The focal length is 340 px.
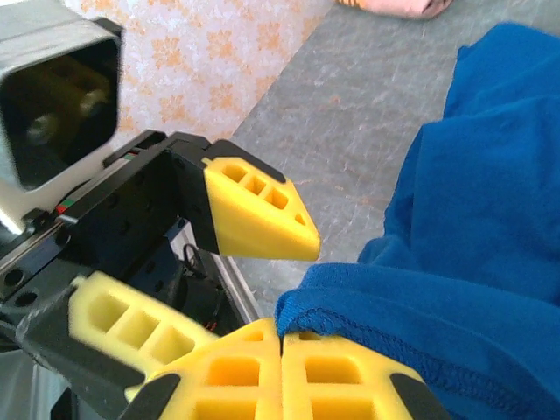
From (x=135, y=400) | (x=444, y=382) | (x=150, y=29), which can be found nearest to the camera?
(x=135, y=400)

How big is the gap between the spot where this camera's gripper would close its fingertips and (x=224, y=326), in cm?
37.4

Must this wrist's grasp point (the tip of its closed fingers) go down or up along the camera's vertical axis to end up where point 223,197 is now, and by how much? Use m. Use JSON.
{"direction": "up", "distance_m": 0.040}

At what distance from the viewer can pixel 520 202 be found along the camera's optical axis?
0.867 ft

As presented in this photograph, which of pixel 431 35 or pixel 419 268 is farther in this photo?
pixel 431 35

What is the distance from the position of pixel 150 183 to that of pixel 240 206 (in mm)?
40

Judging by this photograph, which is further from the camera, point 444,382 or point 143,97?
point 143,97

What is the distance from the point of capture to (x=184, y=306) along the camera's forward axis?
0.416 m

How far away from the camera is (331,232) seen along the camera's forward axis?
15.89 inches

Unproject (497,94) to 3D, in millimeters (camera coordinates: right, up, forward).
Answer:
(191, 101, 302)

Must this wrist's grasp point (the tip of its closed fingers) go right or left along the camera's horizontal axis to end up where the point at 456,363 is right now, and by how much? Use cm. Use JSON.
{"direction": "right", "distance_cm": 4.1}

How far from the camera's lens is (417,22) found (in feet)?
1.466

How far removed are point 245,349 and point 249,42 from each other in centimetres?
64.1

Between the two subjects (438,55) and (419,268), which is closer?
(419,268)

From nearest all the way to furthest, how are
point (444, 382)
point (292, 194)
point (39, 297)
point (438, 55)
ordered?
point (444, 382) → point (39, 297) → point (292, 194) → point (438, 55)

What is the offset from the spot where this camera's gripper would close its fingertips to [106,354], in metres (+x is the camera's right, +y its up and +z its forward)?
(-0.050, -0.006, 0.002)

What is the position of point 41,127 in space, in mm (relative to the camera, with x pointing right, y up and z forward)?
(-69, 23, 96)

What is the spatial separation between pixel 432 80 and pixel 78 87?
393 millimetres

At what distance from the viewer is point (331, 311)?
0.080 m

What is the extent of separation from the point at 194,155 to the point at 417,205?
22.5 centimetres

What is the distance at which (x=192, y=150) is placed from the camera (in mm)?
156

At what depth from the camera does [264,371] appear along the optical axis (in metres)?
0.065

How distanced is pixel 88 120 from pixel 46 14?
30mm

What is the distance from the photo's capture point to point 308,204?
0.444 metres

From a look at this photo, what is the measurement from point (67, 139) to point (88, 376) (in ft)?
0.234

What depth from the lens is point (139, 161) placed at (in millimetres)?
146

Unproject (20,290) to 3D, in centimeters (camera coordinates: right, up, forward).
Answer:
(-8.4, -2.6, 10.8)
